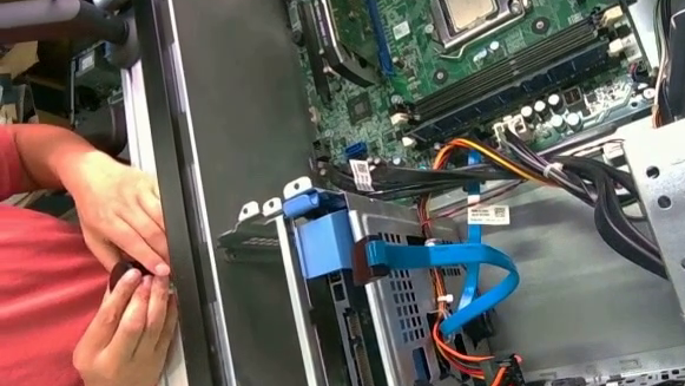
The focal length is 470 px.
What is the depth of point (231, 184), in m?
0.285
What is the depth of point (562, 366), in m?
0.316
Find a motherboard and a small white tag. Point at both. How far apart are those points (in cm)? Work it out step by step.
Motherboard: at (430, 44), depth ≈ 36.2 cm
Small white tag: at (496, 215), depth ≈ 28.6 cm
Gap across the image ≈ 14.0 cm
Depth gap = 36.2 − 28.6 = 7.6 cm
Distance = √(gap across the image² + depth gap²) = √(14.0² + 7.6²) = 15.9 cm
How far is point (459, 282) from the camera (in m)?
0.305
